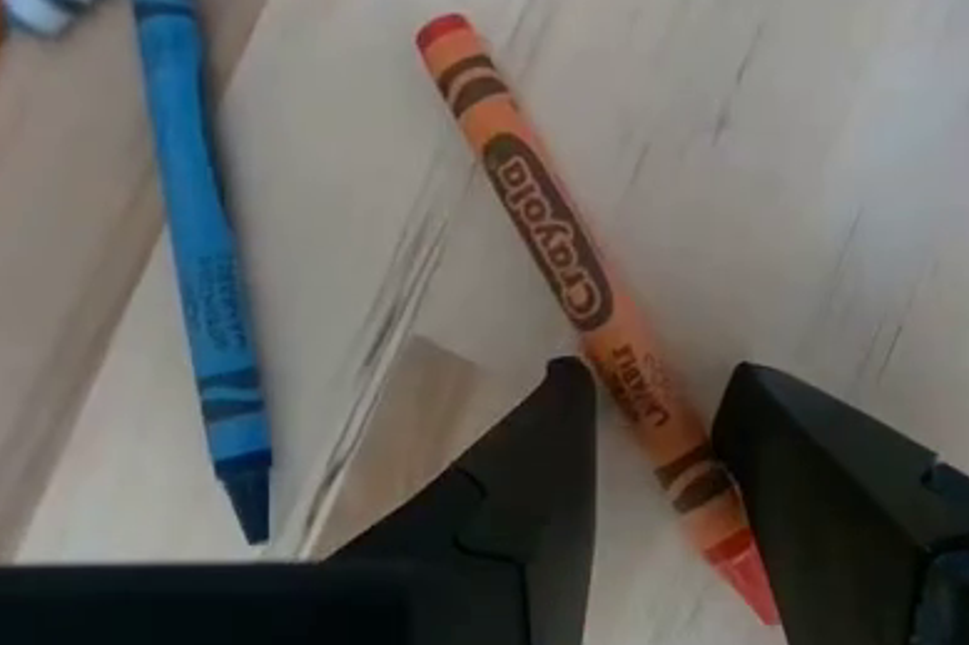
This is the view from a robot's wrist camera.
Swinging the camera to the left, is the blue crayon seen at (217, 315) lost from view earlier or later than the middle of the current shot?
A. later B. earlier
A
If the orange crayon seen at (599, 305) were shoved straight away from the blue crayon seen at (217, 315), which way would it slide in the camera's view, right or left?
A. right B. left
A
